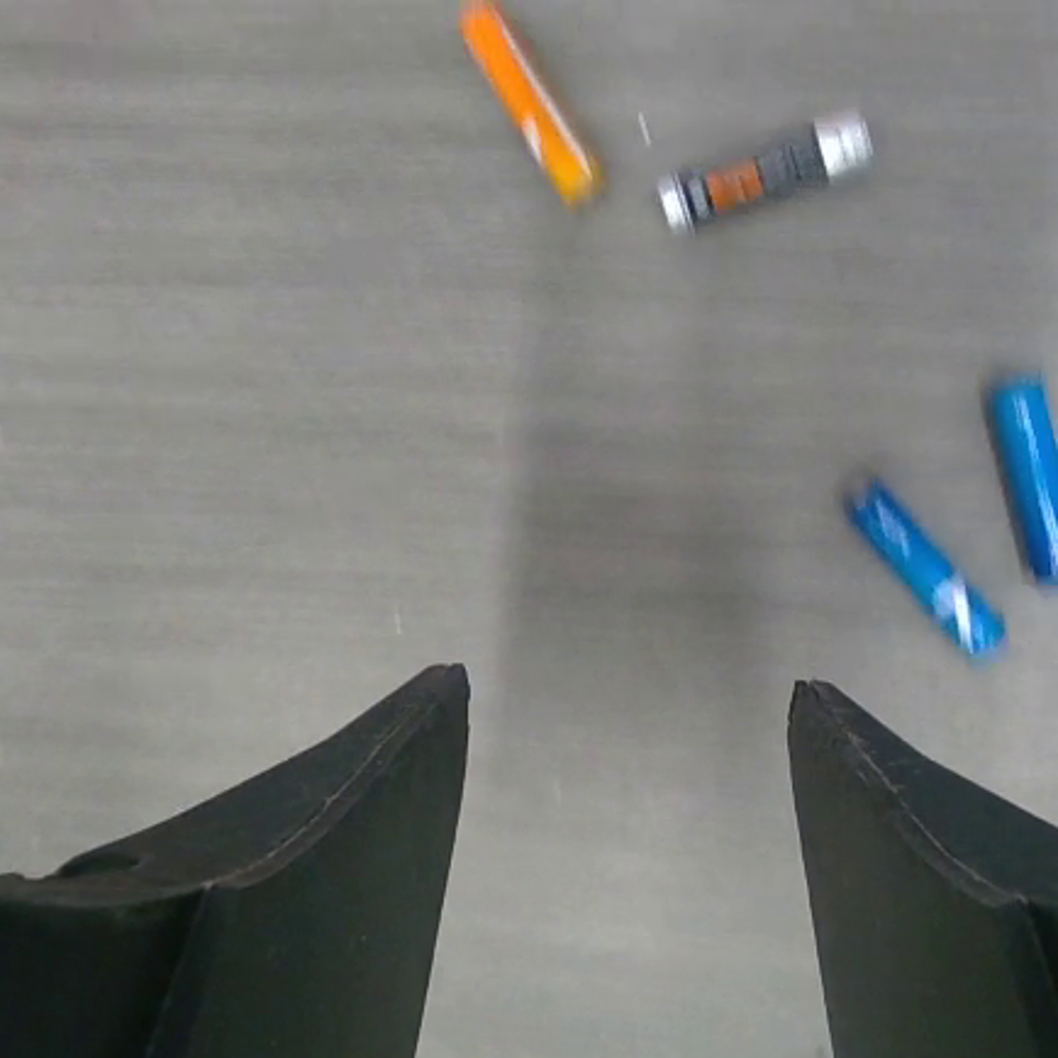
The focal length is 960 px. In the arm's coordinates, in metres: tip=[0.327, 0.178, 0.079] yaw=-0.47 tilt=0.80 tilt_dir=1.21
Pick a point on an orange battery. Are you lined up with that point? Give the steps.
Orange battery: at (496, 47)
Spot straight below the gripper: (663, 643)
Offset right in the picture ~ -0.033 m
Offset up in the picture ~ 0.122 m
Picture right, in the arm's axes = (cos(yaw), sin(yaw)) = (cos(-0.47), sin(-0.47)) = (0.892, -0.453)
Picture up, in the arm's axes = (-sin(yaw), cos(yaw)) = (0.453, 0.892)
Move = offset right * picture right + offset up * picture up = -0.033 * (0.892, -0.453) + 0.122 * (0.453, 0.892) = (0.026, 0.124) m
New position = tip + move = (0.327, 0.178) + (0.026, 0.124) = (0.353, 0.302) m
Length of the move = sqrt(0.026**2 + 0.124**2) = 0.127 m
Lined up (within 0.02 m)? 0.127 >= 0.02, so no
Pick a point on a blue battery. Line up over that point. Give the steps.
Blue battery: at (886, 522)
Spot straight below the gripper: (663, 643)
Offset right in the picture ~ 0.047 m
Offset up in the picture ~ 0.027 m
Picture right, in the arm's axes = (cos(yaw), sin(yaw)) = (cos(-0.47), sin(-0.47)) = (0.892, -0.453)
Picture up, in the arm's axes = (-sin(yaw), cos(yaw)) = (0.453, 0.892)
Move = offset right * picture right + offset up * picture up = 0.047 * (0.892, -0.453) + 0.027 * (0.453, 0.892) = (0.054, 0.003) m
New position = tip + move = (0.327, 0.178) + (0.054, 0.003) = (0.381, 0.181) m
Length of the move = sqrt(0.054**2 + 0.003**2) = 0.054 m
Already lined up (within 0.02 m)? 0.054 >= 0.02, so no
